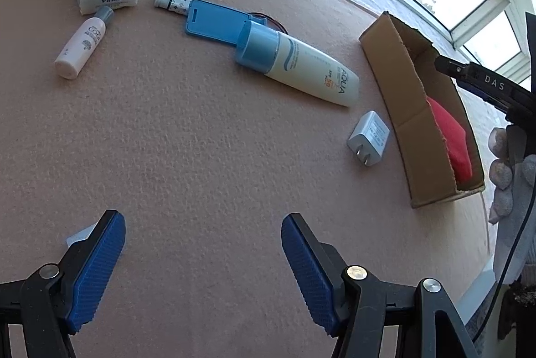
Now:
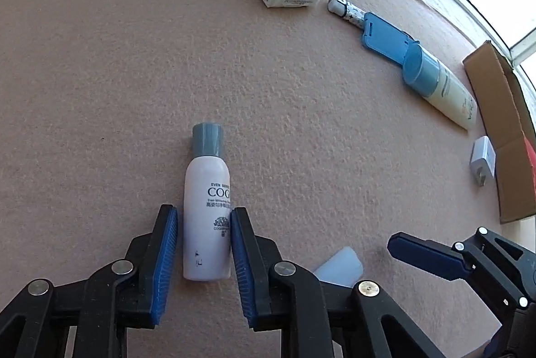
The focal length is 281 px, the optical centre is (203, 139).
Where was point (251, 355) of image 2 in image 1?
hidden
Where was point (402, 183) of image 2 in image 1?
[208, 162]
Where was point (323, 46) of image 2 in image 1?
[131, 40]
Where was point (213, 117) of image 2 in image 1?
[10, 111]
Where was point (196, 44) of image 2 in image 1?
[13, 57]
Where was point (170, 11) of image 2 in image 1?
[3, 33]
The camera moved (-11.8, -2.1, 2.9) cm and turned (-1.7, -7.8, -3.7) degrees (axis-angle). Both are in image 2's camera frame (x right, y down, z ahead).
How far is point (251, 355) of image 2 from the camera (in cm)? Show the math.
Match in image 1: hidden, so can't triangulate
Estimated depth ≈ 11.0 cm
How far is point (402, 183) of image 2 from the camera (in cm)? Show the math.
Match in image 1: (208, 162)
Lens distortion: too large to triangulate
Estimated depth ≈ 16.7 cm
